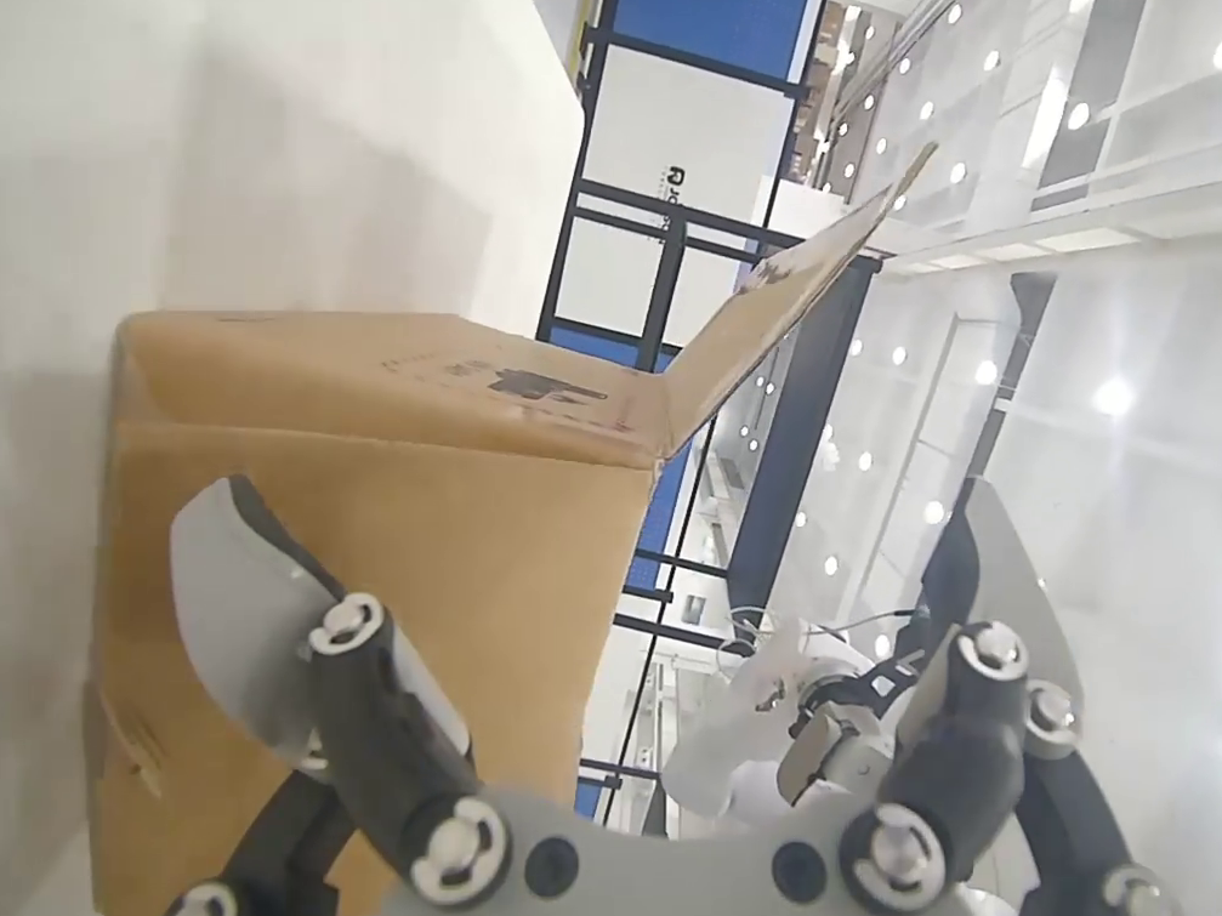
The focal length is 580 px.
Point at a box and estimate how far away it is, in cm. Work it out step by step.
Location: (465, 473)
Opposite edges: (114, 395), (596, 661)
Apparent size = sqrt((596 - 114)^2 + (661 - 395)^2) = 551 px
Actual size: about 16.2 cm
Distance = focal length * actual size / apparent size = 580 * 16.2 / 551 = 17.1 cm
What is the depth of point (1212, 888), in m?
3.208
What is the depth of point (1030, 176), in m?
4.683
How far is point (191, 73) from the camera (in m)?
0.157
